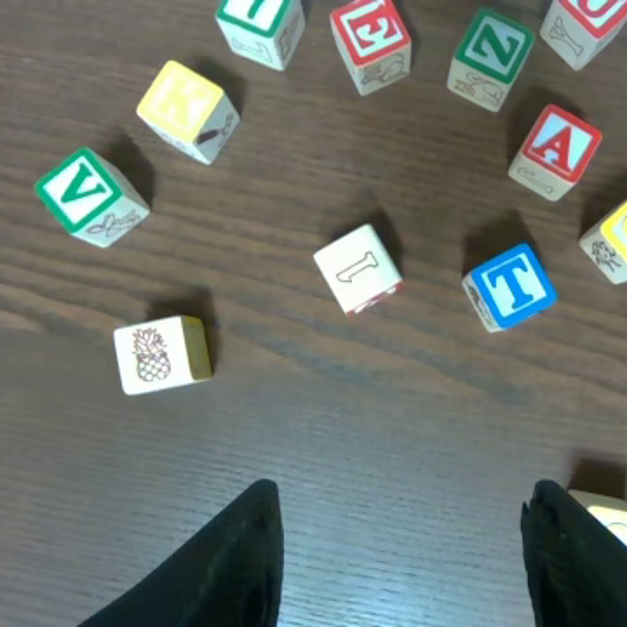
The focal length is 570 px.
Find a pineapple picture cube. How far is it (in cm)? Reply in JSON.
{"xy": [161, 354], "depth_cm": 24.7}
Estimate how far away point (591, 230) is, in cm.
27.1
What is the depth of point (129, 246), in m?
0.28
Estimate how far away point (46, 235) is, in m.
0.28
